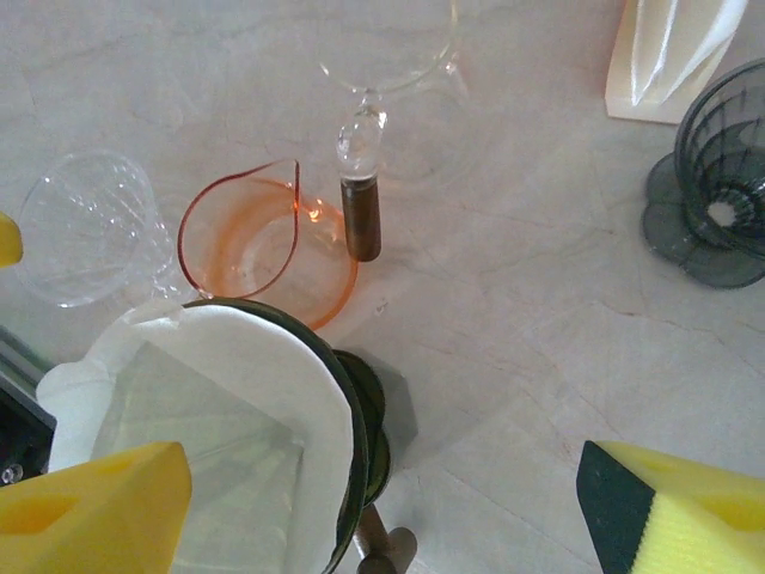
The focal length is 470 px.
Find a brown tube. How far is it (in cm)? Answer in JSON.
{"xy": [360, 191], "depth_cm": 25.4}
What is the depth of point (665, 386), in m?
0.280
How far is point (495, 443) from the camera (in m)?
0.295
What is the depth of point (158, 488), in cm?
8.2
